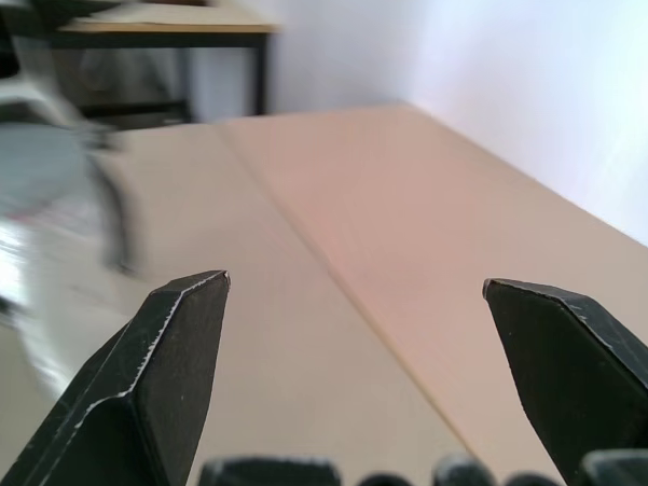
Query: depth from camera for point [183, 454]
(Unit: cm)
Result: 7.1 cm
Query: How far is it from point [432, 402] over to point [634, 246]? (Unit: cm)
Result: 38.8 cm
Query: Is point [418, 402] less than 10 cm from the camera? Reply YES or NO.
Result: NO
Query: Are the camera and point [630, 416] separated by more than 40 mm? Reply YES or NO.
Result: YES
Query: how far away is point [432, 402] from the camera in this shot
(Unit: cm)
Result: 31.2 cm
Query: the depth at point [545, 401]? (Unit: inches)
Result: 3.1 in
